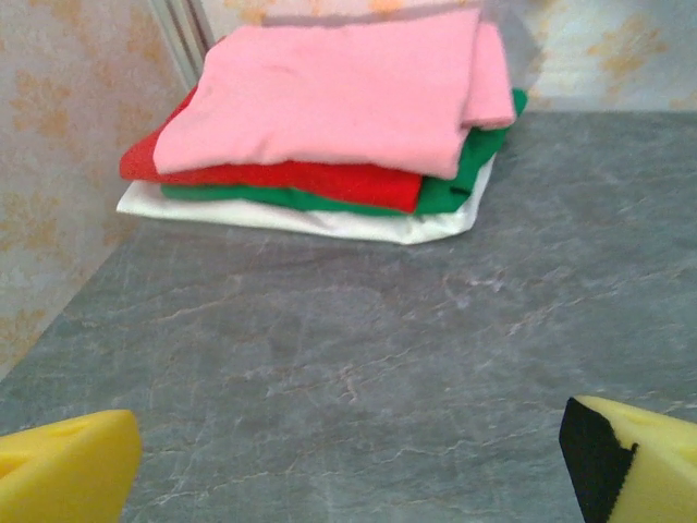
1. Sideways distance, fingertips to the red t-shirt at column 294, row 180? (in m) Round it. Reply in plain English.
For the red t-shirt at column 294, row 180: 0.04 meters to the left.
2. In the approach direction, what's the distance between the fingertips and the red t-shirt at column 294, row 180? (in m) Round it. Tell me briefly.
Estimated 0.23 meters.
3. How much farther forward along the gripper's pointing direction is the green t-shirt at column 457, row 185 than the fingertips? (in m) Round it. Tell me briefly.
About 0.22 meters.
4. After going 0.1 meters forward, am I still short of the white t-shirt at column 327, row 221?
yes
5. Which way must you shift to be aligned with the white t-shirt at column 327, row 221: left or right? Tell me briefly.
From what I can see, left.
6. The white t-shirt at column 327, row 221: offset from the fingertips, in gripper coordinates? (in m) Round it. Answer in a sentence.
The TCP reaches the white t-shirt at column 327, row 221 after a tool-frame translation of 0.02 meters to the left, 0.04 meters down and 0.23 meters forward.
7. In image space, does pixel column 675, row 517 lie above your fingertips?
No.
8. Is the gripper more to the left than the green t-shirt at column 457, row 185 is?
yes
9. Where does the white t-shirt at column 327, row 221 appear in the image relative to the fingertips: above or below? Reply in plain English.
In the image, the white t-shirt at column 327, row 221 is above the fingertips.
